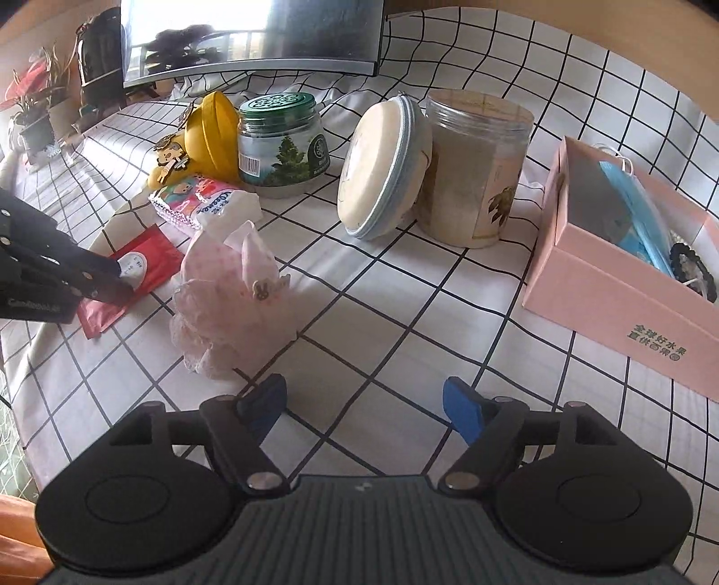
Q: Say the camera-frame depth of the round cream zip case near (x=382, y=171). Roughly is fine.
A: Around 17 cm.
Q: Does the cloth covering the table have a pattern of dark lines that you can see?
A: Yes, the white cloth has a grid of dark lines.
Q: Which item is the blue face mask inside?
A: The pink box
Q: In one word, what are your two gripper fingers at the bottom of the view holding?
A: Nothing
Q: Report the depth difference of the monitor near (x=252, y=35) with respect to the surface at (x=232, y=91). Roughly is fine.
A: Just about -14 cm.
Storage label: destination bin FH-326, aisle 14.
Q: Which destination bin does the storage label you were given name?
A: Bin FH-326
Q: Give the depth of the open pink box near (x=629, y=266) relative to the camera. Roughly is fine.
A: The depth is 14 cm.
